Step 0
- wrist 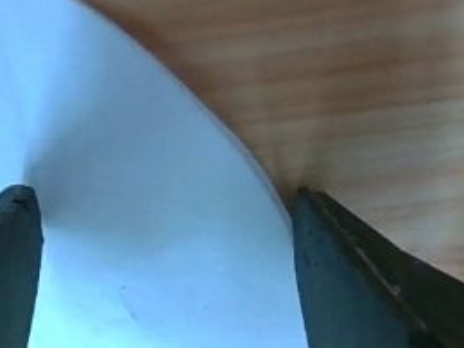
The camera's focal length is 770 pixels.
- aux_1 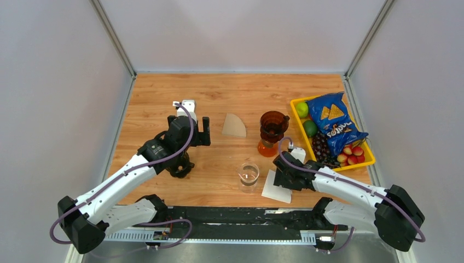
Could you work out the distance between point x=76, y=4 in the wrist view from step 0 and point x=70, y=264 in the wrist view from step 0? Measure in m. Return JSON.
{"answer_m": 0.058}
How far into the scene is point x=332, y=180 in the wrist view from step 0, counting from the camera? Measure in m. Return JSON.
{"answer_m": 0.150}
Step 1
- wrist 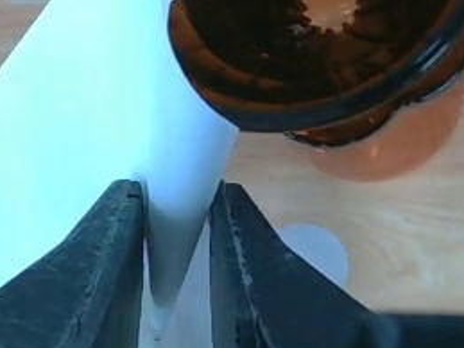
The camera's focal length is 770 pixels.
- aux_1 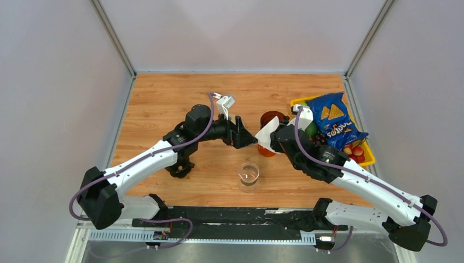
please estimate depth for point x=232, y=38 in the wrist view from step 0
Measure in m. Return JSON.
{"answer_m": 0.135}
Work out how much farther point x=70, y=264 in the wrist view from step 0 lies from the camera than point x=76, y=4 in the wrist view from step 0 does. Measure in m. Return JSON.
{"answer_m": 0.031}
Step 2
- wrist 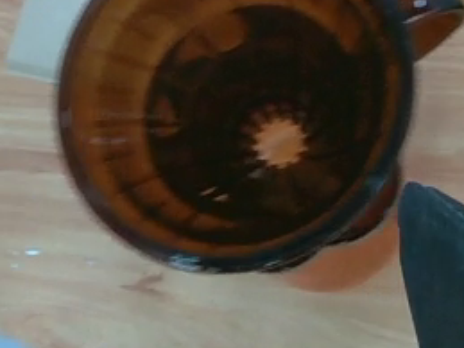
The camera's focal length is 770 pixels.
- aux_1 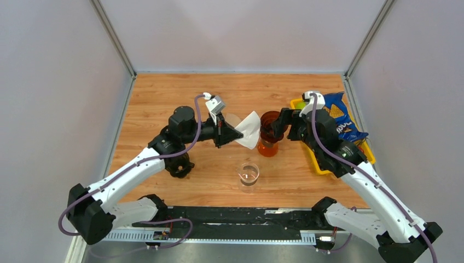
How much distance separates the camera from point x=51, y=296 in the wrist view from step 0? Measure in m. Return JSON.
{"answer_m": 0.168}
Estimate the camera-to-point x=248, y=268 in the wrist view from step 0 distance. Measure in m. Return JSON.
{"answer_m": 0.160}
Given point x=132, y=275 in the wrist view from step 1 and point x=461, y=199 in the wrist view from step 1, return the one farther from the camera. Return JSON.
{"answer": "point x=461, y=199 in the wrist view from step 1"}
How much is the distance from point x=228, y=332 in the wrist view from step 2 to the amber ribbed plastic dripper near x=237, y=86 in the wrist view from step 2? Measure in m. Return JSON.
{"answer_m": 0.177}
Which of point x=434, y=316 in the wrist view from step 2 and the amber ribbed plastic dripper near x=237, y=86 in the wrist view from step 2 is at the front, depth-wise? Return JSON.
{"answer": "point x=434, y=316 in the wrist view from step 2"}
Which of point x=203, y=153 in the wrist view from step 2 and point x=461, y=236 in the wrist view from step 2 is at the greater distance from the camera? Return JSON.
{"answer": "point x=203, y=153 in the wrist view from step 2"}
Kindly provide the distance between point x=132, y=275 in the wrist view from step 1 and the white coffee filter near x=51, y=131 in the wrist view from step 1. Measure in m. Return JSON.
{"answer_m": 0.040}
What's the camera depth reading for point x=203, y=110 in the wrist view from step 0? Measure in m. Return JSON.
{"answer_m": 0.142}
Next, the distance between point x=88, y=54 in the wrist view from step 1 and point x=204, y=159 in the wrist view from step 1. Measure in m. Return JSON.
{"answer_m": 0.029}
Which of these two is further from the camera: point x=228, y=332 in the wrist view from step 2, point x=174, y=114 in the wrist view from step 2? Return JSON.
{"answer": "point x=228, y=332 in the wrist view from step 2"}
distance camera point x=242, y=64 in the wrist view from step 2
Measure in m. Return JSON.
{"answer_m": 0.270}
